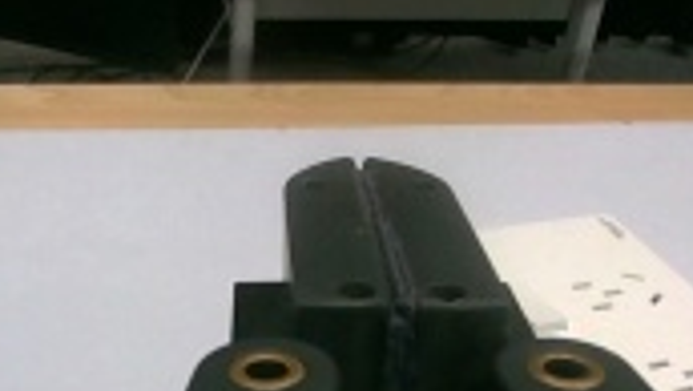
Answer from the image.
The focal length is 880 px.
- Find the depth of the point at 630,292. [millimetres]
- 331 mm
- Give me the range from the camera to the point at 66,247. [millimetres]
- 353 mm
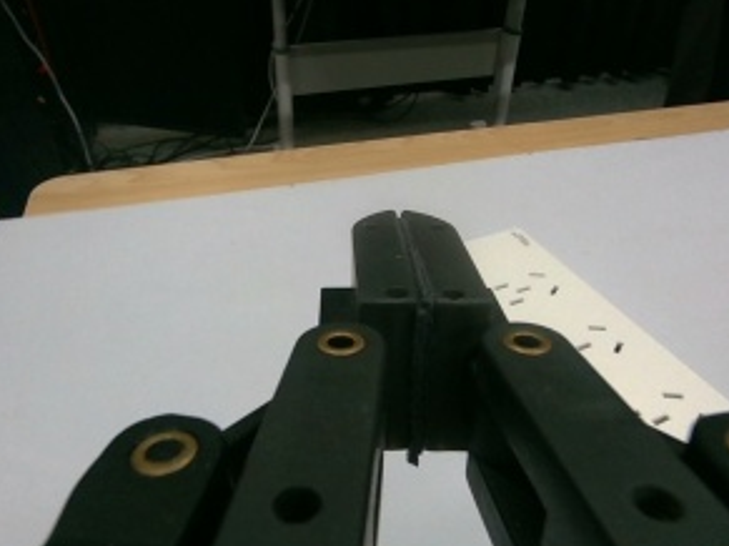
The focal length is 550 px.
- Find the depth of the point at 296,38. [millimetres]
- 1974 mm
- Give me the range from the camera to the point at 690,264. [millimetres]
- 345 mm
